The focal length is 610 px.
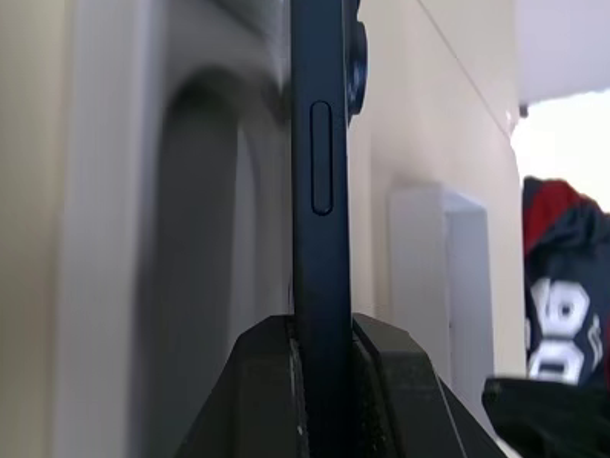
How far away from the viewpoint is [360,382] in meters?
0.077

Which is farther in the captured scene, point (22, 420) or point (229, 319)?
point (229, 319)

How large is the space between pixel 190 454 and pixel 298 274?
30 millimetres

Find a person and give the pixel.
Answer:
(567, 327)

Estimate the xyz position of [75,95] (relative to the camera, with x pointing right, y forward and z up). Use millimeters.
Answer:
(-48, 125, 28)

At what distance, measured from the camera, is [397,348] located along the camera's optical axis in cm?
7.8

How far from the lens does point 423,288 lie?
0.965 feet

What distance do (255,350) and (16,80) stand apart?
0.074 meters

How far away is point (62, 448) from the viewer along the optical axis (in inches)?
4.40

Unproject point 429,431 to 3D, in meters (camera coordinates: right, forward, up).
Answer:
(0.013, 0.065, -0.022)

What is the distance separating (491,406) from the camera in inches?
6.77

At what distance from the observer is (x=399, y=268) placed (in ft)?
0.973

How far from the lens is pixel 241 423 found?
0.209 ft

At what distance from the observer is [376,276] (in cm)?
28.2

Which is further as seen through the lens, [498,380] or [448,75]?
[448,75]

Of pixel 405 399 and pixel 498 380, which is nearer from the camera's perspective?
pixel 405 399

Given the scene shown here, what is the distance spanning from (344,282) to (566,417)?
0.123 meters

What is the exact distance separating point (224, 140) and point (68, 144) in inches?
1.97
